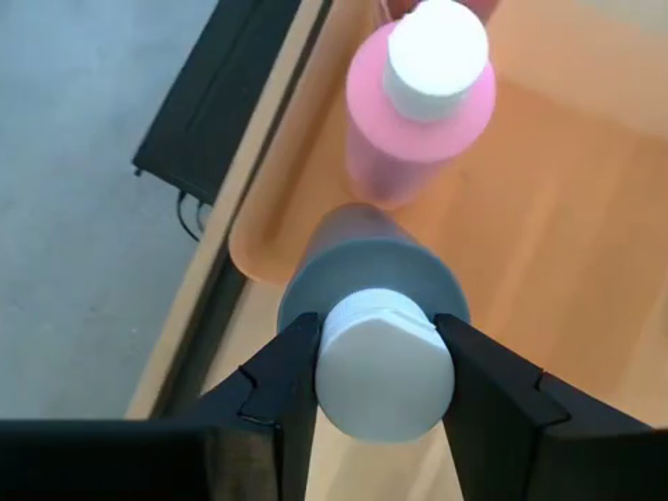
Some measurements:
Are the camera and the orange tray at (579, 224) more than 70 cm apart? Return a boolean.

False

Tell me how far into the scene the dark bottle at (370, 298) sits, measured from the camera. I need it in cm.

Around 9.7 cm.

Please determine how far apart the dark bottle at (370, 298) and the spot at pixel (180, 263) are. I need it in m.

My estimate is 1.109 m.

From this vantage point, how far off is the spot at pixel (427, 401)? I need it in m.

0.087 m or so.

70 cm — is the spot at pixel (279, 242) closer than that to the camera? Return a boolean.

True

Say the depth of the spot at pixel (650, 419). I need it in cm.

It's roughly 27.4 cm from the lens.

